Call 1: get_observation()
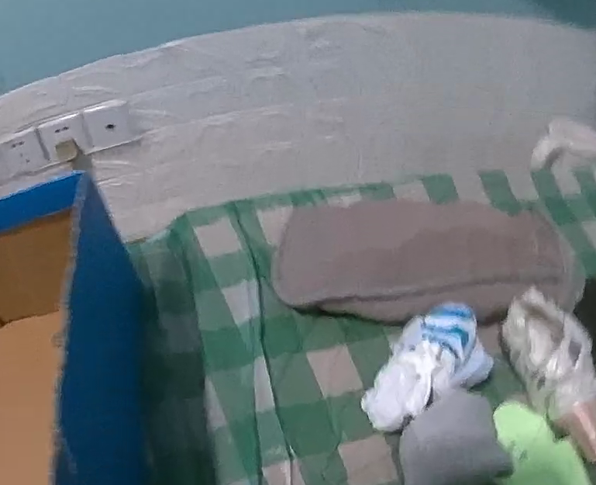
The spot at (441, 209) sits 33 cm from the camera.
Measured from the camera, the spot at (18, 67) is 65 cm away.
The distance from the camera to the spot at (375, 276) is 31 cm.
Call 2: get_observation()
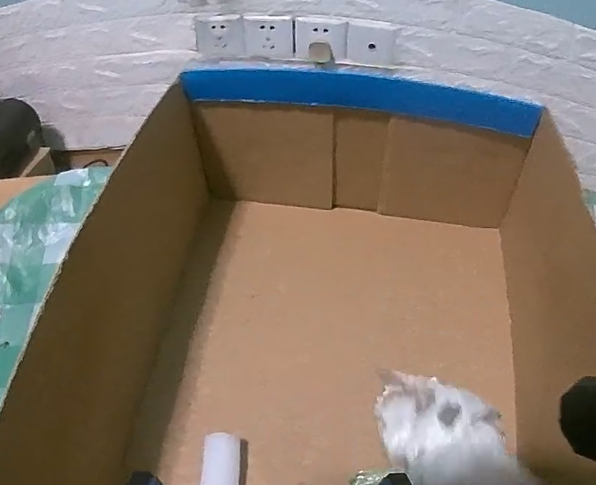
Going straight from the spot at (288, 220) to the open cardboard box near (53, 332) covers 20 cm.
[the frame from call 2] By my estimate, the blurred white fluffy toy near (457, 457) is 17 cm from the camera.
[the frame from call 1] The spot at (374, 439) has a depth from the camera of 25 cm.
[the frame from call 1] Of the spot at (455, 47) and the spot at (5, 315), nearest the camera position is the spot at (5, 315).
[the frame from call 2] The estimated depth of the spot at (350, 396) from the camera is 25 cm.
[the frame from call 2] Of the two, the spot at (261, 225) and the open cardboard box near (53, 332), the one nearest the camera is the open cardboard box near (53, 332).
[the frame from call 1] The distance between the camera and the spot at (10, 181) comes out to 77 cm.
